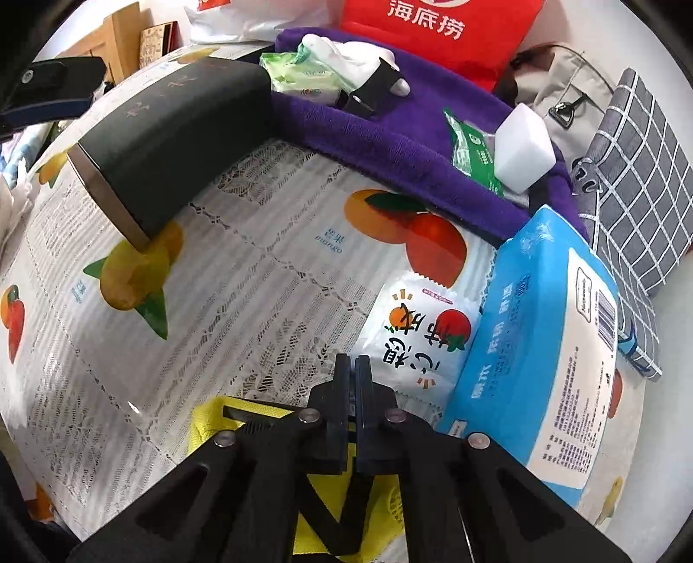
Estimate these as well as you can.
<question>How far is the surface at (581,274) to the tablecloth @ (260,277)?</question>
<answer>About 0.172 meters.</answer>
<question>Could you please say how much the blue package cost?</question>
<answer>I can't tell that from the photo.</answer>
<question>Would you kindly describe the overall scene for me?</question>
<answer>A black gripper reaches over a table covered with a pale, fruit-patterned cloth. On the table are a small white packet with Chinese writing, a blue package, a dark box-like container, a folded purple cloth with small items on it, and something yellow and black. Red and white bags and a grey checked fabric item are at the back and right.</answer>
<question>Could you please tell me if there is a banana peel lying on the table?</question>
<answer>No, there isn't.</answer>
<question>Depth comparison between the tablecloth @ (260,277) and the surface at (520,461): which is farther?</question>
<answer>The tablecloth @ (260,277).</answer>
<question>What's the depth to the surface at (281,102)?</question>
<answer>About 0.137 meters.</answer>
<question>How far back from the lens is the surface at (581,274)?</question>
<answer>About 0.103 meters.</answer>
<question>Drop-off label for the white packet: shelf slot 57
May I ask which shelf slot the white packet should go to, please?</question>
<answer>The white packet should go to shelf slot 57.</answer>
